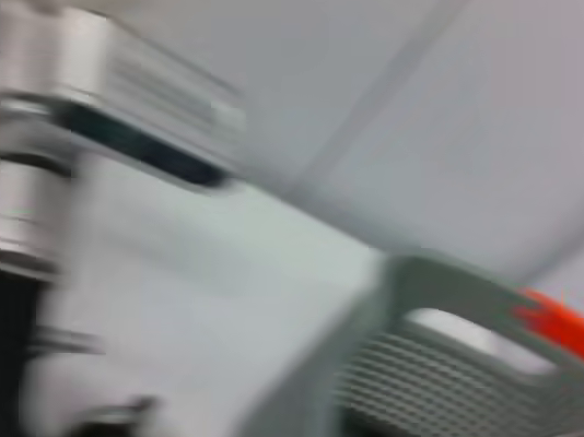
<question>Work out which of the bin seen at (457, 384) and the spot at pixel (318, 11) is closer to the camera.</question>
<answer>The bin seen at (457, 384) is closer.</answer>
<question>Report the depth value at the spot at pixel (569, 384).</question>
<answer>Roughly 45.8 centimeters from the viewpoint.</answer>
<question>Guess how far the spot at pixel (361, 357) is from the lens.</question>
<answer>Approximately 47.6 centimeters.</answer>
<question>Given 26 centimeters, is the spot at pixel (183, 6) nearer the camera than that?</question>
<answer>No.</answer>
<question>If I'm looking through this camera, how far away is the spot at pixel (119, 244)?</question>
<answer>53.4 centimeters, roughly.</answer>
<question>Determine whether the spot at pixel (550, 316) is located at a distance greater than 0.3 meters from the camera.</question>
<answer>Yes.</answer>
